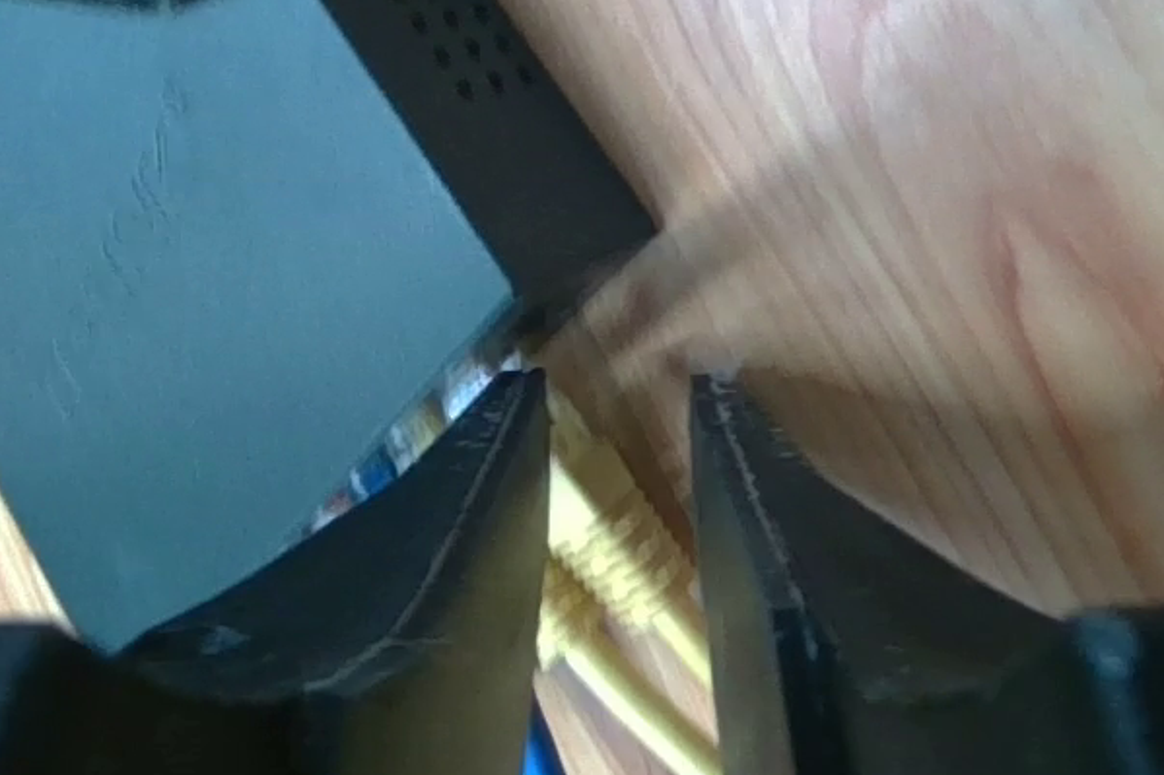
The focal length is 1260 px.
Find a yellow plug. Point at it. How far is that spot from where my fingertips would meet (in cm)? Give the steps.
Where the fingertips would meet: pixel (630, 401), depth ≈ 14.9 cm
Yellow plug: pixel (613, 544), depth ≈ 15.9 cm
Forward = object depth - fingertip depth = 15.9 - 14.9 = 1.0 cm
Right of the fingertips ≈ -0.2 cm
Down from the fingertips ≈ 1.9 cm
Total distance = √(forward² + right² + down²) = √(1.0² + (-0.2)² + 1.9²) = 2.2 cm
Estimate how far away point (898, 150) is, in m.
0.13
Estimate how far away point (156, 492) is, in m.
0.20
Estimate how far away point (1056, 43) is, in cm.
11.4
